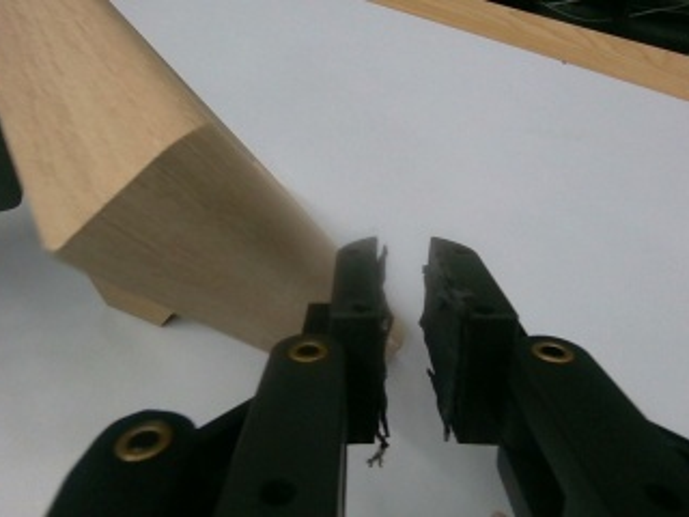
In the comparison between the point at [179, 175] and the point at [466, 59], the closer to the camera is the point at [179, 175].
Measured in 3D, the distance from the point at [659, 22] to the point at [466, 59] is 1623 mm.
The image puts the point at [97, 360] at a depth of 181 mm.
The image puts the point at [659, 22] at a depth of 1469 mm.
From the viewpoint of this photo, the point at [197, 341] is 184 mm away.
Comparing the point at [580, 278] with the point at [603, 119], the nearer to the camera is the point at [580, 278].
